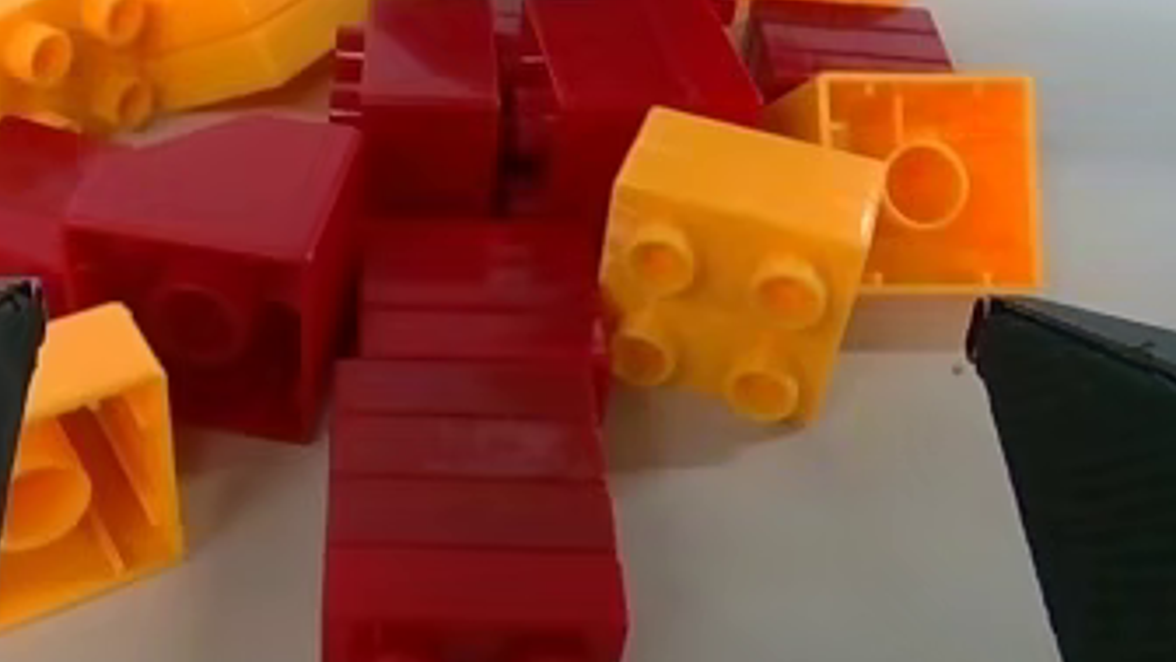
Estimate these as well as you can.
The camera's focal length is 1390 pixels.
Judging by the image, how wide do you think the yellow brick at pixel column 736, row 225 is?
Best guess: 30 mm.
